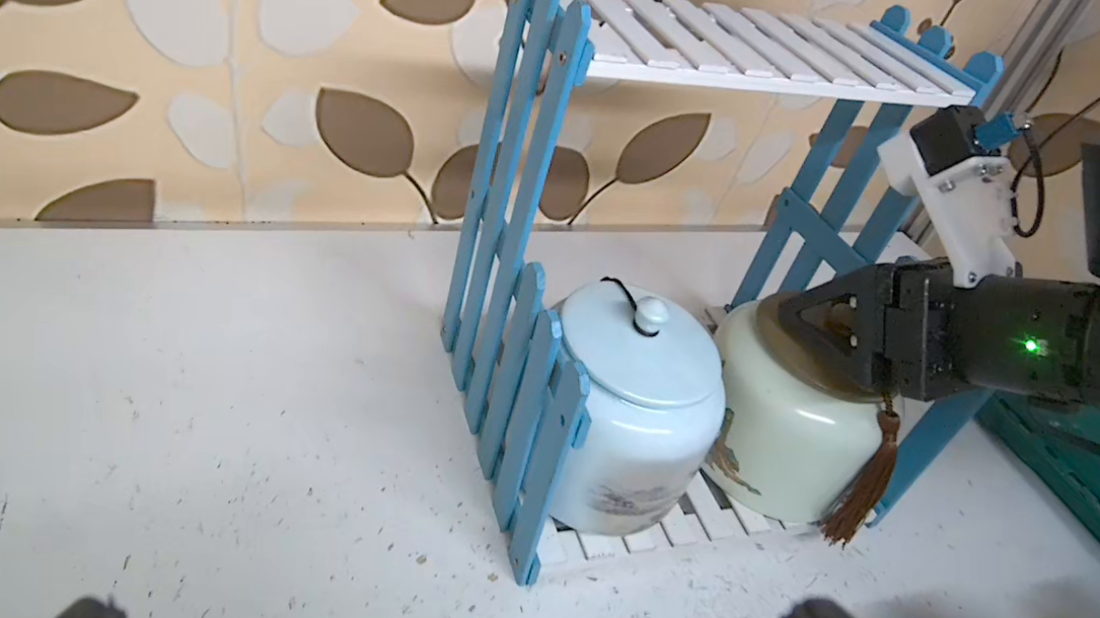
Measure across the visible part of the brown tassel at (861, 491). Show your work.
Actual size ≈ 9.4 cm
Edges: (835, 543), (899, 416)
Size in pixels = √((899 - 835)² + (543 - 416)²) = 142 px
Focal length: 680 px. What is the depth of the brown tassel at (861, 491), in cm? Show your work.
Depth = focal length × actual size / size in pixels = 680 × 9.4 / 142 = 45.0 cm
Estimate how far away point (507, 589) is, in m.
0.412
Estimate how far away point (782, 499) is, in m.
0.458
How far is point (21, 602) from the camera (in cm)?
35.3
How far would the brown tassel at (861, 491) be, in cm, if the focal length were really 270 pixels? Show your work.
Depth = focal length × actual size / size in pixels = 270 × 9.4 / 142 = 17.9 cm
